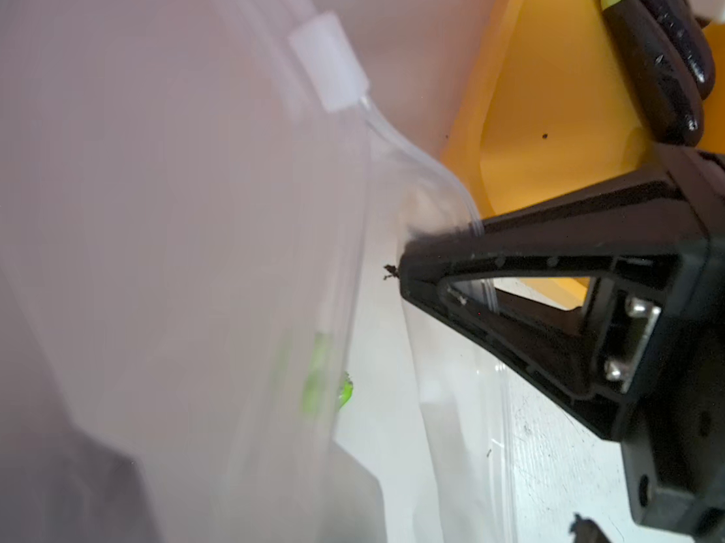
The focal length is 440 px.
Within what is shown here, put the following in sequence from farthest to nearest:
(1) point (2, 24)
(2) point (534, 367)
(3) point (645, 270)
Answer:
(1) point (2, 24) > (2) point (534, 367) > (3) point (645, 270)

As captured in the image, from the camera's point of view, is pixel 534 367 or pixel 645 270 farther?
pixel 534 367

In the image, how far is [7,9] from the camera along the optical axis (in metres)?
0.22

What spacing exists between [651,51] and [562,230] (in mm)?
317

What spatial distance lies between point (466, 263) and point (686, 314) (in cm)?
6.1

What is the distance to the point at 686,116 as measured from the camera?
1.058 feet

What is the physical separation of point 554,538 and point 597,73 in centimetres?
35.2

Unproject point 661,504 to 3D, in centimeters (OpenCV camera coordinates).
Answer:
(7.5, 5.5, 9.4)

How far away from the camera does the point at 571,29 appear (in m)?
0.34

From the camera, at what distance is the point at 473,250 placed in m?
0.13

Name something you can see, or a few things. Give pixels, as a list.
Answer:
- white slider [327, 60]

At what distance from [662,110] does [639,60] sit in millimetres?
43

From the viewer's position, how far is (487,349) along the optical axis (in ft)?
0.45

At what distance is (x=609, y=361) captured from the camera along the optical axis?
114mm

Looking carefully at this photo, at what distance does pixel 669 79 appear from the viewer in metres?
0.32

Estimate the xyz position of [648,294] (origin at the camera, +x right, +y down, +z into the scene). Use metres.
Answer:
(0.072, 0.005, 0.097)

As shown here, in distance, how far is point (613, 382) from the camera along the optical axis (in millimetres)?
112
